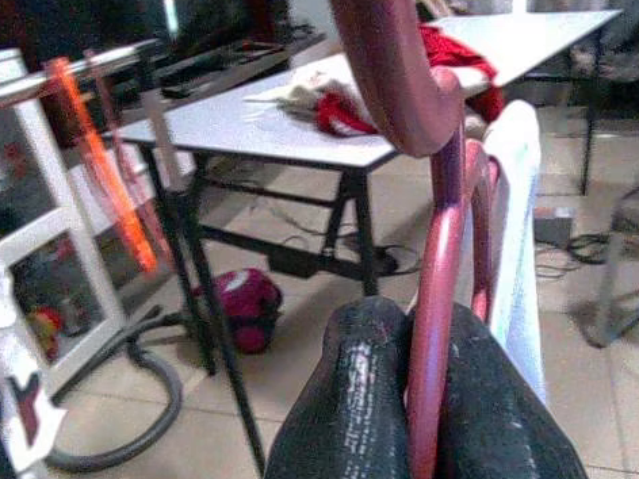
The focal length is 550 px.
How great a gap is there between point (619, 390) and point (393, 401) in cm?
126.8

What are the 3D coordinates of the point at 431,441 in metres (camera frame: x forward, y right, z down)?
(0.063, 0.013, 0.024)

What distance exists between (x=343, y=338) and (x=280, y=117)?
1007mm

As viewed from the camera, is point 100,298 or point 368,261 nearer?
point 368,261

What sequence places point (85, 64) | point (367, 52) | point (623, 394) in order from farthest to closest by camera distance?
point (623, 394), point (85, 64), point (367, 52)

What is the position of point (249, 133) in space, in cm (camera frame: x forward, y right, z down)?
(98.4, -12.1, -18.6)

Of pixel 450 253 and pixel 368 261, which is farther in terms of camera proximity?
pixel 368 261

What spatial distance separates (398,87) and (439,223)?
25mm

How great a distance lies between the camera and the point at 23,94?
0.521 metres

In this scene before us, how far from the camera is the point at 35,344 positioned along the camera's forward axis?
1.275m

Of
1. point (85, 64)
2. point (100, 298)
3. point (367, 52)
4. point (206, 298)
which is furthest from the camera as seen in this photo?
point (100, 298)

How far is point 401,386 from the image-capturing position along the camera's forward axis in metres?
0.067

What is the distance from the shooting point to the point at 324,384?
0.067 m

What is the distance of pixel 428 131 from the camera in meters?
0.067

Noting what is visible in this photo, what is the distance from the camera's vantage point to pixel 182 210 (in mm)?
702

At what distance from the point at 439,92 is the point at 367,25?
0.049 feet

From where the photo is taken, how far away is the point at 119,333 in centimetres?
148.5

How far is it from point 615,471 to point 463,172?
111.0 centimetres

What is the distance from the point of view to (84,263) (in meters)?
1.376

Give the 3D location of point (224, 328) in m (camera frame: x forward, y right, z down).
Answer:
(0.776, -0.133, 0.125)

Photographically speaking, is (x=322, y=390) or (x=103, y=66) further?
(x=103, y=66)

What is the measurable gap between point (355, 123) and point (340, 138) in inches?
1.32

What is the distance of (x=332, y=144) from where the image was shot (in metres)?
0.875
